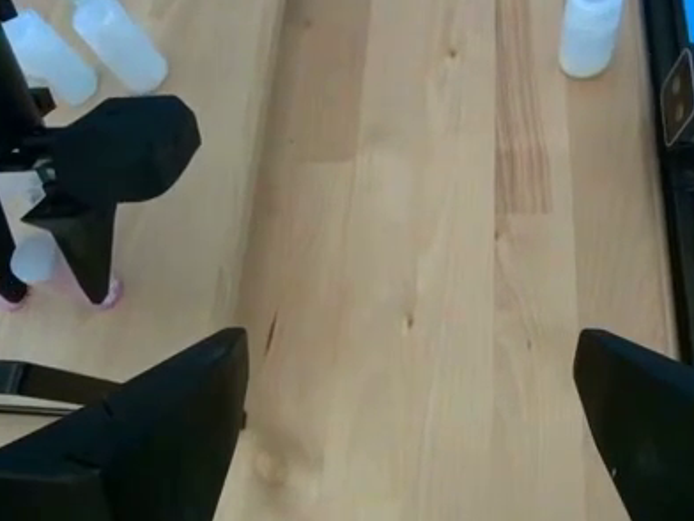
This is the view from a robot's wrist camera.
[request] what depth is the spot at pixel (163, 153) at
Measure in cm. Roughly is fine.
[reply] 23
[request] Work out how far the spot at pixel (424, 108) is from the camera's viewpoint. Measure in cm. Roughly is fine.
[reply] 40
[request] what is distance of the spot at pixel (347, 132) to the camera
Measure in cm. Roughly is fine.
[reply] 41
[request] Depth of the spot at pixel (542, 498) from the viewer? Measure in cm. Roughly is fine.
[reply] 29
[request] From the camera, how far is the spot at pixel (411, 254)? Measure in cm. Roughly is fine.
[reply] 36
